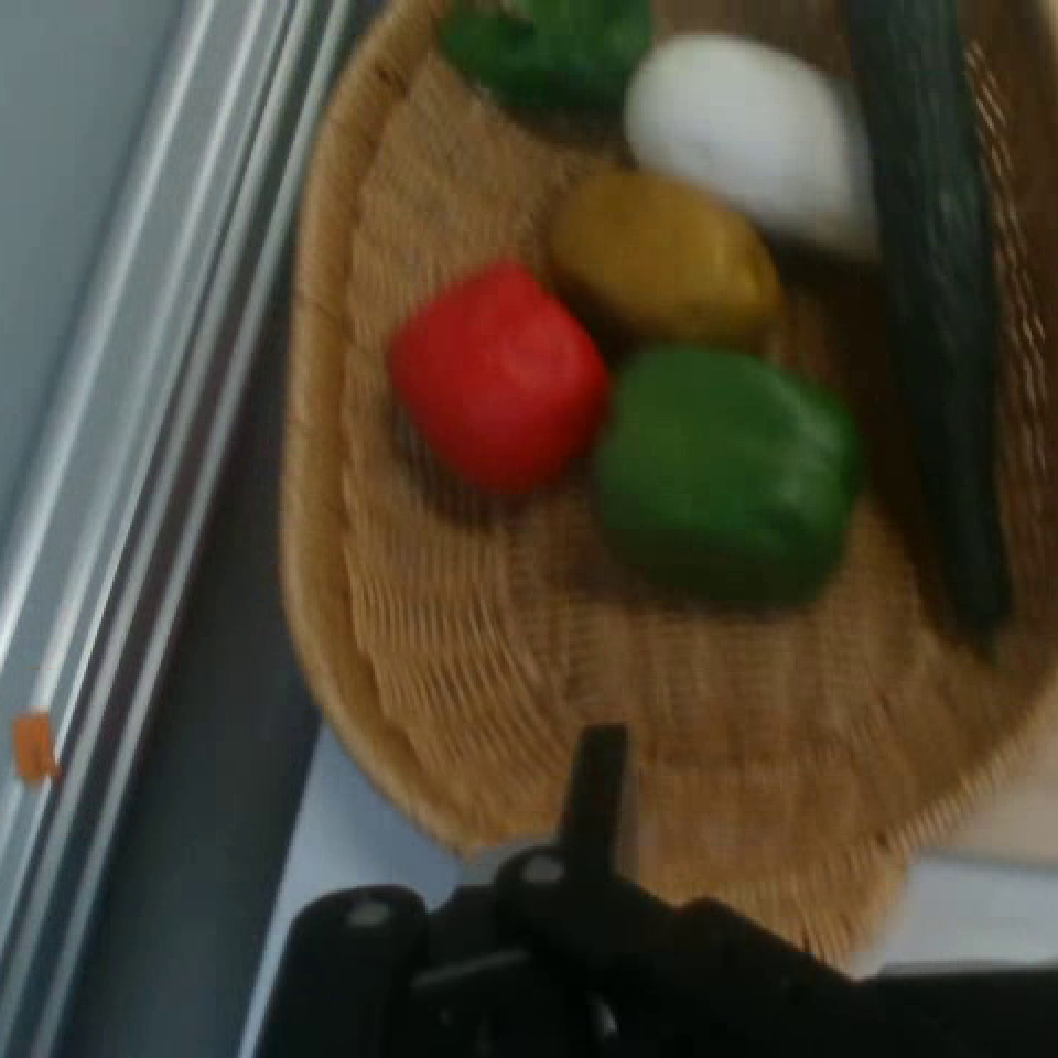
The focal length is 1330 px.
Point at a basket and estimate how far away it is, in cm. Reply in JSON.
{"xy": [457, 642], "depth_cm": 45.0}
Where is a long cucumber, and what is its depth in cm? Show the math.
Pixel: (933, 287)
Edges: (892, 319), (997, 303)
Size in pixels = √((997 − 892)² + (319 − 303)²) = 106 px
True size ≈ 3.3 cm
Distance = focal length × true size / size in pixels = 1330 × 3.3 / 106 = 41.4 cm
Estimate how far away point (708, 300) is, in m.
0.44
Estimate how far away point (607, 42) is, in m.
0.49
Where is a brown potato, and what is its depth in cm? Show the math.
Pixel: (666, 254)
Edges: (568, 197), (772, 327)
Size in pixels = √((772 − 568)² + (327 − 197)²) = 242 px
True size ≈ 8.5 cm
Distance = focal length × true size / size in pixels = 1330 × 8.5 / 242 = 46.7 cm
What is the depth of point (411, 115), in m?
0.50
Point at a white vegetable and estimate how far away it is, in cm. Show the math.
Pixel: (754, 131)
Edges: (637, 70), (869, 188)
Size in pixels = √((869 − 637)² + (188 − 70)²) = 260 px
True size ≈ 9.3 cm
Distance = focal length × true size / size in pixels = 1330 × 9.3 / 260 = 47.6 cm
